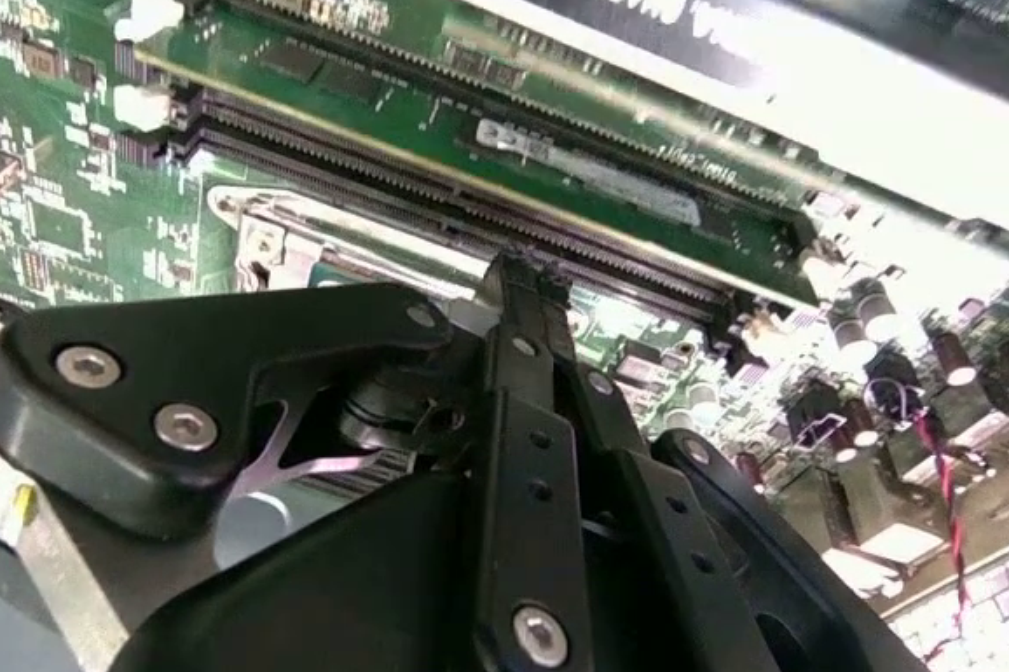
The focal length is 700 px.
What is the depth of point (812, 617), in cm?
9.2
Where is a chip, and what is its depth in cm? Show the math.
Position in the image: (285, 56)
Edges: (270, 47), (317, 70)
Apparent size = sqrt((317 - 270)^2 + (70 - 47)^2) = 52 px
Actual size ≈ 1.0 cm
Depth = focal length * actual size / apparent size = 700 * 1.0 / 52 = 13.5 cm
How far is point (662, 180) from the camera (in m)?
0.144
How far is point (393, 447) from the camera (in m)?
0.108
